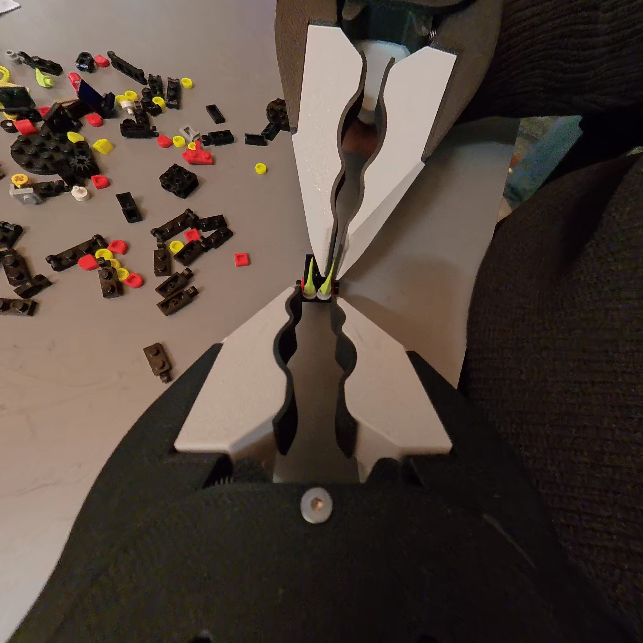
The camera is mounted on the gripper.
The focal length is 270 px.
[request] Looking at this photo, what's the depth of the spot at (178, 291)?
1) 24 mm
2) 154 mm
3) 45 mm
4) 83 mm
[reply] 2
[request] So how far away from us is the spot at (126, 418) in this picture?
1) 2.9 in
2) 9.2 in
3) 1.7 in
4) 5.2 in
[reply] 4
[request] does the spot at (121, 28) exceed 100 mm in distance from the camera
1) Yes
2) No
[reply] 1
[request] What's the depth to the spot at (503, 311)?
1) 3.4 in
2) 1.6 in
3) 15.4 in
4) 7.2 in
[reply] 4
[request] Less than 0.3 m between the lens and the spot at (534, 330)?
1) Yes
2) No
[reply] 1
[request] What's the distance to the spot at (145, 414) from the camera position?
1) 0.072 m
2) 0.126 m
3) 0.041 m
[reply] 1
